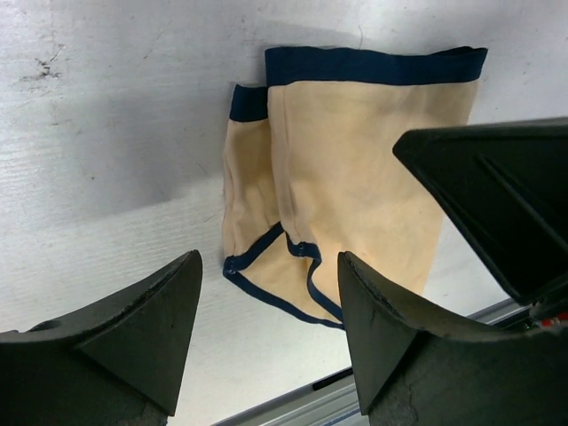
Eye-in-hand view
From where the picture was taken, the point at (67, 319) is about 0.079 m away.
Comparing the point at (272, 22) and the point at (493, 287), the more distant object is the point at (493, 287).
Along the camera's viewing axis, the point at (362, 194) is 0.224 m out.
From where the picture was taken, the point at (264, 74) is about 0.164 m away.
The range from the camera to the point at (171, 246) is 0.191 m.
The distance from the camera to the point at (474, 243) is 0.133 m.
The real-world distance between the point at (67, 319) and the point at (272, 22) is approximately 0.140 m.
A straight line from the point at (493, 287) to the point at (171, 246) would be 0.367 m long.
